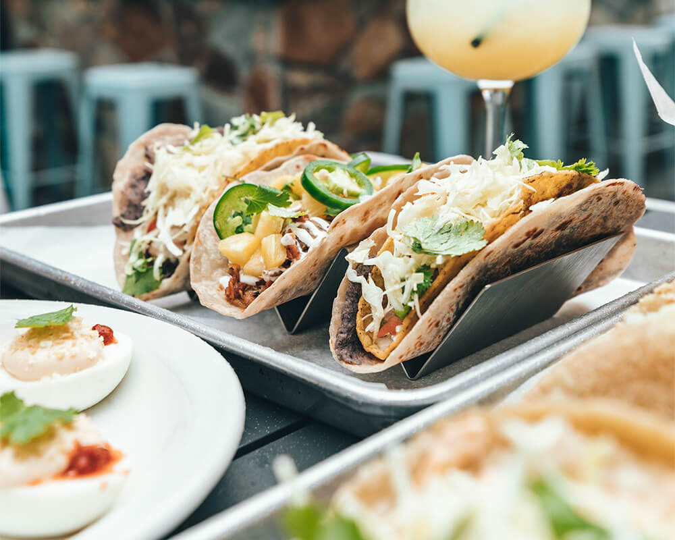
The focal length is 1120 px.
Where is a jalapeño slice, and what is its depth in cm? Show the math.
Position in the image: (334, 190)
Endpoints: (302, 177), (372, 193)
Span in pixels = sqrt((372 - 302)^2 + (193 - 177)^2) = 72 px
Physical span: about 3.1 cm
Distance = focal length * physical span / span in pixels = 1120 * 3.1 / 72 = 48.2 cm
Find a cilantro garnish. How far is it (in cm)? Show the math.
Position in the image: (445, 236)
Endpoints: (403, 233), (487, 240)
Span in pixels = sqrt((487 - 403)^2 + (240 - 233)^2) = 84 px
Physical span: about 3.0 cm
Distance = focal length * physical span / span in pixels = 1120 * 3.0 / 84 = 40.0 cm
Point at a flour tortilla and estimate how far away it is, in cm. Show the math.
Position in the image: (501, 262)
Endpoints: (331, 349), (642, 198)
Span in pixels = sqrt((642 - 331)^2 + (349 - 198)^2) = 346 px
Physical span: about 12.8 cm
Distance = focal length * physical span / span in pixels = 1120 * 12.8 / 346 = 41.4 cm
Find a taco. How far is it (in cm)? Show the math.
Position in the image: (470, 247)
Endpoints: (329, 328), (624, 179)
Span in pixels = sqrt((624 - 329)^2 + (328 - 179)^2) = 330 px
Physical span: about 12.3 cm
Distance = focal length * physical span / span in pixels = 1120 * 12.3 / 330 = 41.7 cm
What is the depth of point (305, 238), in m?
0.458
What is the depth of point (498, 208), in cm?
41.5
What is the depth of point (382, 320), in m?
0.419
